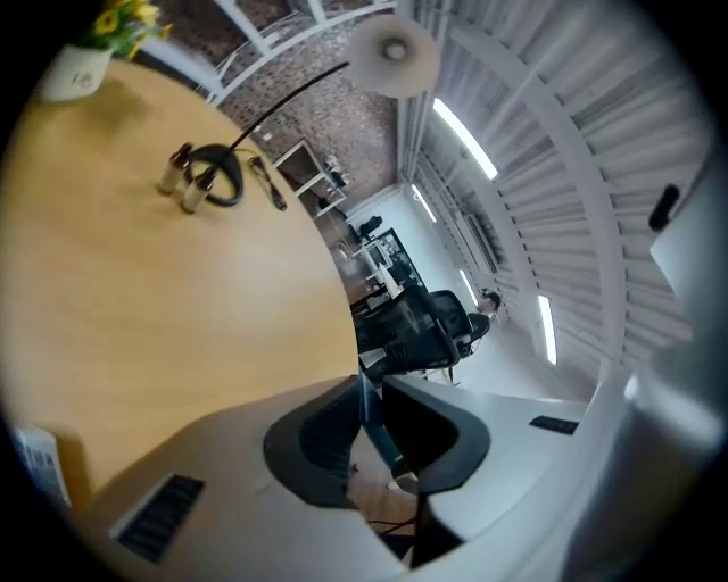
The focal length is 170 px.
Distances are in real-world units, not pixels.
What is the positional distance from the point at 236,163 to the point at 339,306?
19.70 inches

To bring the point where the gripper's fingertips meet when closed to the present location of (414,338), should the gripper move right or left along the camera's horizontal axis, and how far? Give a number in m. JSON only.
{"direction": "right", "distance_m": 0.259}

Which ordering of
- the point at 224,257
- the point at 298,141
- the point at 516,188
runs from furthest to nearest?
the point at 298,141, the point at 516,188, the point at 224,257

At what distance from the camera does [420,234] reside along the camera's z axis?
4.74 m

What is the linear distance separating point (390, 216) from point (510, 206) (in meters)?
3.22

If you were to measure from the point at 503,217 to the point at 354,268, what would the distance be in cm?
309.2

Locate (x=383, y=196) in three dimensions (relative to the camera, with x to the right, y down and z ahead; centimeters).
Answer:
(48.6, -272.5, 476.6)

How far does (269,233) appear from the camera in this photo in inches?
15.00

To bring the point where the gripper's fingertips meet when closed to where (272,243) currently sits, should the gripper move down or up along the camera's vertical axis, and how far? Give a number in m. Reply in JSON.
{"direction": "up", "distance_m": 0.158}

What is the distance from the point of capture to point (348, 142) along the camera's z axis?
2615 mm

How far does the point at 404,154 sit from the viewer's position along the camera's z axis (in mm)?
3702

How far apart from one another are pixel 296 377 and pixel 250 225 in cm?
33.0

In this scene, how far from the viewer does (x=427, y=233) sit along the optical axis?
4.70 m

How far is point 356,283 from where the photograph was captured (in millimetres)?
3563

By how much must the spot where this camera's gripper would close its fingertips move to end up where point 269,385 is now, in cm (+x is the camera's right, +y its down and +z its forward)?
(-14.9, 8.8, 9.7)

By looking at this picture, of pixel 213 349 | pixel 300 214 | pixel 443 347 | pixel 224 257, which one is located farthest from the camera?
pixel 443 347

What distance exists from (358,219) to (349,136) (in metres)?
2.65

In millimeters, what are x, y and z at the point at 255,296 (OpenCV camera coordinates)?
(-194, 15, 267)

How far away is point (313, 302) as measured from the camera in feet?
1.39

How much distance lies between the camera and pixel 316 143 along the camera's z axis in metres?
2.28

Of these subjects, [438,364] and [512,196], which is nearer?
[438,364]

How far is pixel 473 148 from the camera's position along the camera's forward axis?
56.02 inches

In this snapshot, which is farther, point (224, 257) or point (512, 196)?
point (512, 196)

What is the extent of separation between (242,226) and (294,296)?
0.613 feet

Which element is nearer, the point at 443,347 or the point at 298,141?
the point at 443,347

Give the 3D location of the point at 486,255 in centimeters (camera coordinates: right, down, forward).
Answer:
(259.1, -70.4, 330.0)

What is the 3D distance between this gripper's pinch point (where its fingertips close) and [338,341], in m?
0.34
